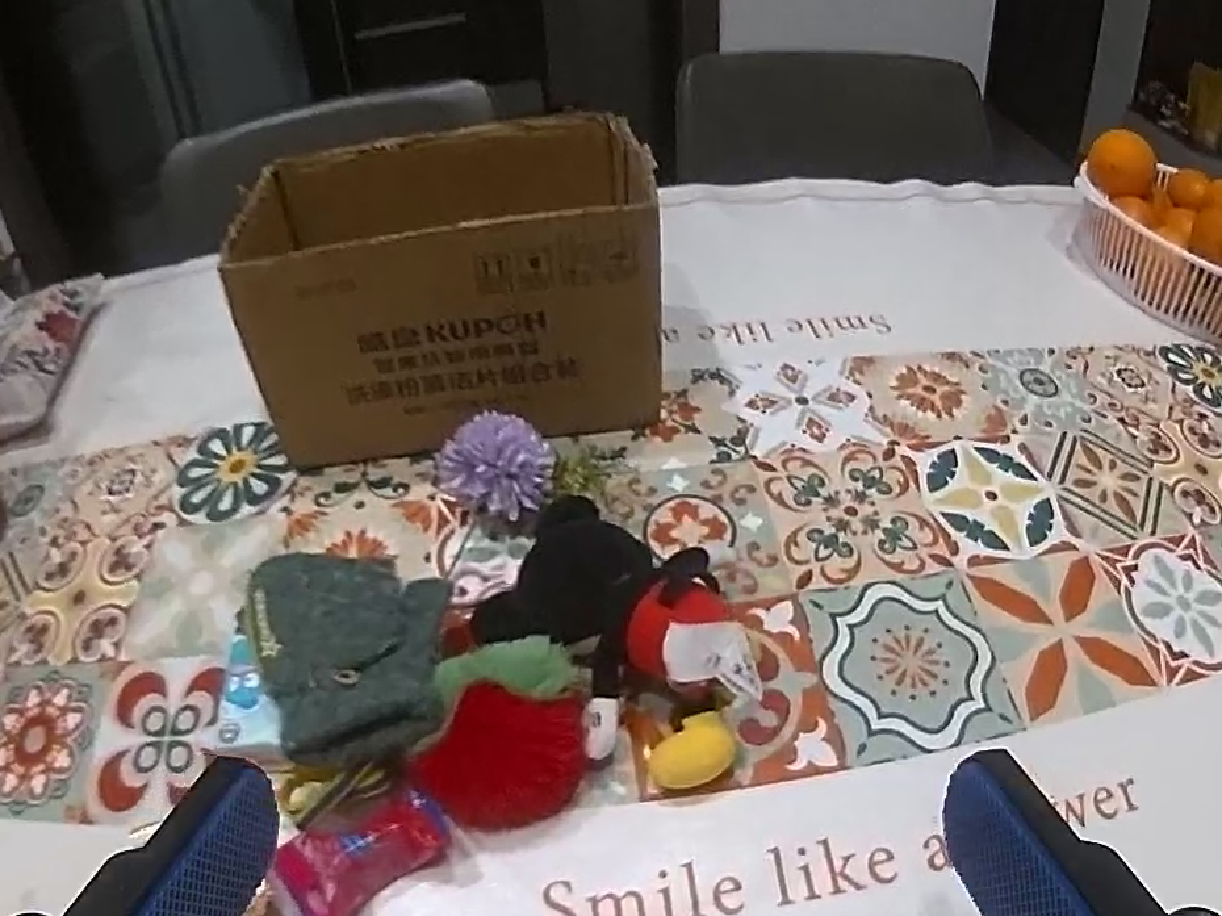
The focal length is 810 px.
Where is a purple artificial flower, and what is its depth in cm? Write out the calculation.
Position in the image: (494, 465)
Edge pixels: (454, 430), (540, 503)
Apparent size = sqrt((540 - 454)^2 + (503 - 430)^2) = 113 px
True size ≈ 5.8 cm
Distance from the camera = focal length * true size / apparent size = 810 * 5.8 / 113 = 41.6 cm
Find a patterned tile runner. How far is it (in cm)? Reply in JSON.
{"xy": [1055, 620], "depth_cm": 37.6}
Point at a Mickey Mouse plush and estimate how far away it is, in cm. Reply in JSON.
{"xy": [609, 607], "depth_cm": 33.9}
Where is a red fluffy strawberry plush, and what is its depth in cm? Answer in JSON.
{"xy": [497, 758], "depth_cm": 30.4}
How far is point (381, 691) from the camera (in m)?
0.298
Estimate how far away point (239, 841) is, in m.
0.099
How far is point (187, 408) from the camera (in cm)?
54.2
